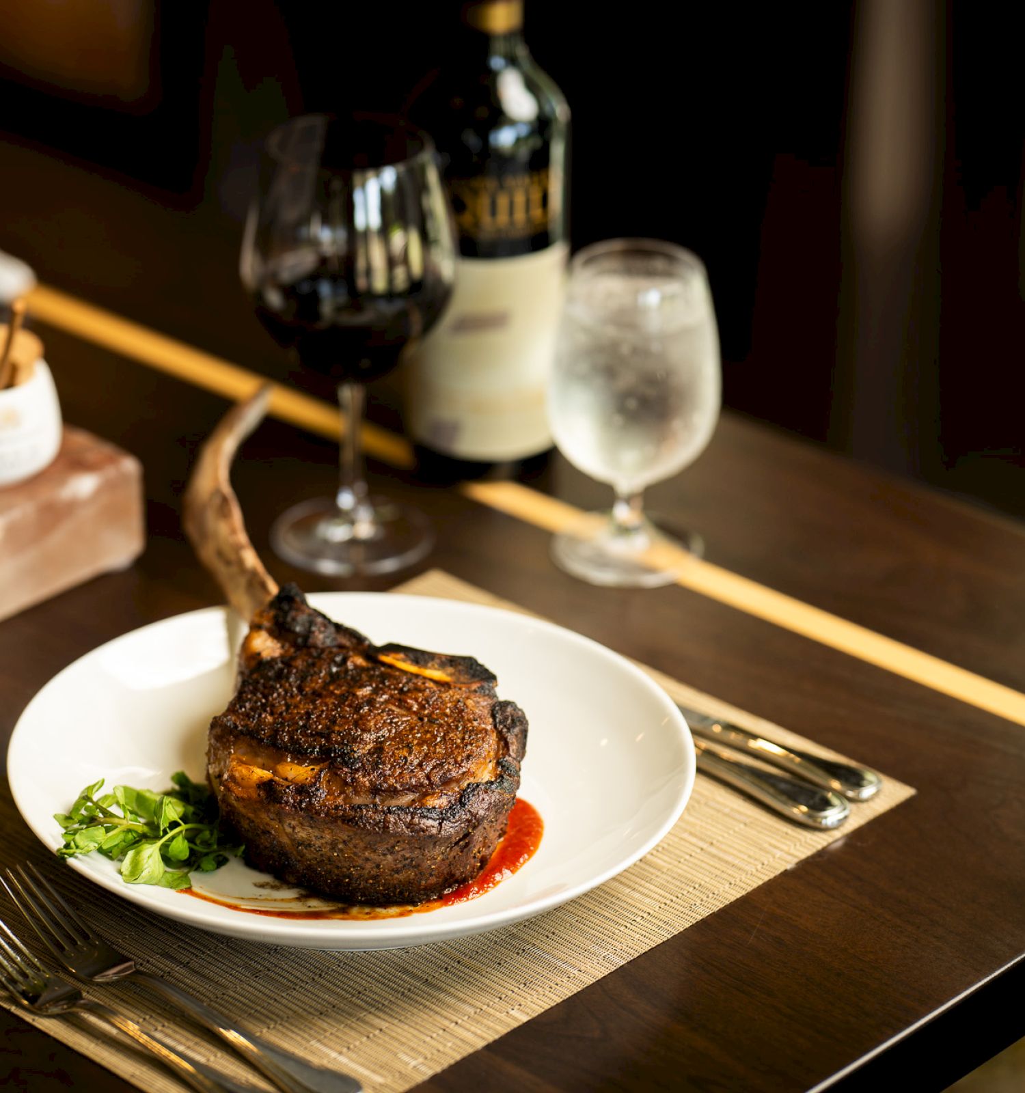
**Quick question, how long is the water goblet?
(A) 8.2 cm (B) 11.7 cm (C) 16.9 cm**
C

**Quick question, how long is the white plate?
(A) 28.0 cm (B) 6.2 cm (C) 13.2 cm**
A

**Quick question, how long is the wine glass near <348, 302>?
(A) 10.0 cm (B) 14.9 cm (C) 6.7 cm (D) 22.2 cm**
D

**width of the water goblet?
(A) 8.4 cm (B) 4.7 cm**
A

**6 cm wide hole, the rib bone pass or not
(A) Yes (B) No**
A

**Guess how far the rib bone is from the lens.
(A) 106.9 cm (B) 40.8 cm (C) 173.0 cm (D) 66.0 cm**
A

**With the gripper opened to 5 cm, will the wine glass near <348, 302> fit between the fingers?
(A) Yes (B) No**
B

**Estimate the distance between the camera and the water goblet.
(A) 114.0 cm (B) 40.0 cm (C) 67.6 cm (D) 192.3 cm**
A

